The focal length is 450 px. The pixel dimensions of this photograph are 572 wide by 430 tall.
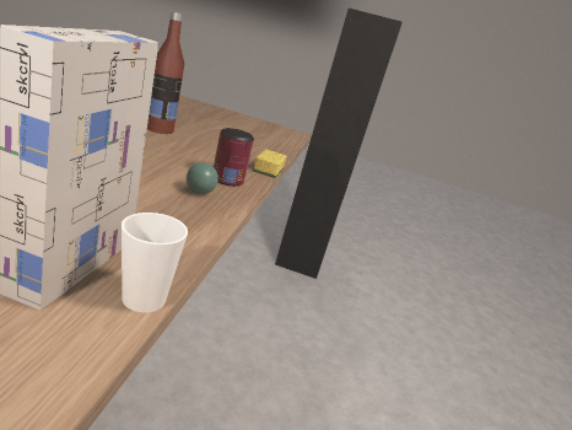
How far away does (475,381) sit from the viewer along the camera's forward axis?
2.100 metres

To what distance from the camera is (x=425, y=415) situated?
181.8 cm

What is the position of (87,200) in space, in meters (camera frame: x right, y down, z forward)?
(-0.230, -0.016, 0.507)

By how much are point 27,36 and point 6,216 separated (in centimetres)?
18.6

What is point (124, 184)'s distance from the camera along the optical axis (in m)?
0.580

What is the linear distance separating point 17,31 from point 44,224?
0.183 meters

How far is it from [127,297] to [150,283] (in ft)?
0.137

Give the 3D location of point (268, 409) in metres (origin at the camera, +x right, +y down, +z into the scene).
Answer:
(-0.068, 0.704, 1.633)

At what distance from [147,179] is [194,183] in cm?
10.6

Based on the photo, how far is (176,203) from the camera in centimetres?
81.8

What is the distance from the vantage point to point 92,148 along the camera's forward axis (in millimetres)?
482

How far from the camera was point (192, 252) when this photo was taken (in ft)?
2.231

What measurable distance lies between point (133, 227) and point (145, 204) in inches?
10.36

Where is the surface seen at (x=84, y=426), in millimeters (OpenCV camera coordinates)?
(-182, 190, 399)

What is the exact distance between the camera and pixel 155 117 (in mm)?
1150

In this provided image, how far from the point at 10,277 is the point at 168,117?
2.468 ft

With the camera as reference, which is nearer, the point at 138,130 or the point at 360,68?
the point at 138,130

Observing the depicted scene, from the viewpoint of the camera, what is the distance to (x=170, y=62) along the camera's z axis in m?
1.094

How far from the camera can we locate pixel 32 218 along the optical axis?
0.445m
